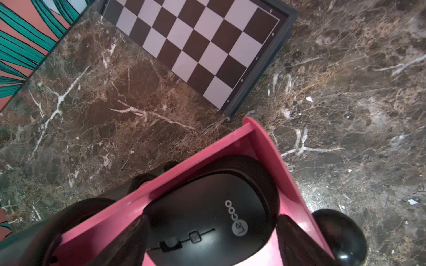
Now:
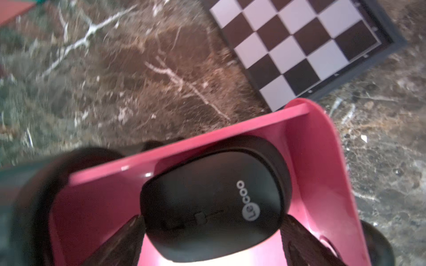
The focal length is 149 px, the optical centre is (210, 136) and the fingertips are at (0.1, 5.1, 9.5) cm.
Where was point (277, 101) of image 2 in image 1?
[220, 100]
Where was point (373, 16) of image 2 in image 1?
[266, 1]
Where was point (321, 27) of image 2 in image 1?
[231, 25]
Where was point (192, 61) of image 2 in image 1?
[148, 92]
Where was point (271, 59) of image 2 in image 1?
[203, 67]
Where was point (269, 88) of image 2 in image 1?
[209, 91]
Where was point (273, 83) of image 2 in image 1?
[210, 85]
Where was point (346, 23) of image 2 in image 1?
[247, 15]
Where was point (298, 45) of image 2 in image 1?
[219, 47]
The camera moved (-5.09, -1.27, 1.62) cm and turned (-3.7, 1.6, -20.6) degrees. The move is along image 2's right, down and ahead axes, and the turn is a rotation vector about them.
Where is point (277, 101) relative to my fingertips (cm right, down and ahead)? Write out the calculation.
In image 1: (220, 100)
Lens distortion: small
Corrected for the turn = (220, 100) rotated by (3.7, -1.6, 20.6) degrees = (230, 95)
Disparity in x = 230 − 277 = -47 px
Pixels from centre = 230 − 210 = 20 px
Depth = (focal length × move right − pixels from centre × move ahead) ÷ disparity = (149 × (-5.09) − 20 × 1.62) ÷ (-47) = (-758.41 − 32.4) ÷ (-47) = -790.81 ÷ (-47) = 16.8 cm
Right of the camera ≈ 7.5 cm
Down from the camera ≈ -3.7 cm
Offset = (right, down, depth) − fingertips = (7.5, -3.7, 16.8) − (0.1, 5.1, 9.5) = (7.4, -8.8, 7.3) cm
If I closed now, would that point be between the fingertips? no
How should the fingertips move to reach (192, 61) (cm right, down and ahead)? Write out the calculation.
In image 1: (148, 92)
Lens distortion: small
Corrected for the turn = (148, 92) rotated by (3.7, -1.6, 20.6) degrees = (163, 60)
Disparity in x = 163 − 192 = -29 px
Pixels from centre = 163 − 210 = -47 px
Depth = (focal length × move right − pixels from centre × move ahead) ÷ disparity = (149 × (-5.09) − (-47) × 1.62) ÷ (-29) = (-758.41 − (-76.14)) ÷ (-29) = -682.27 ÷ (-29) = 23.5 cm
Right of the camera ≈ -2.9 cm
Down from the camera ≈ -11.1 cm
Offset = (right, down, depth) − fingertips = (-2.9, -11.1, 23.5) − (0.1, 5.1, 9.5) = (-3.0, -16.2, 14.0) cm
If I closed now, would that point be between the fingertips? no
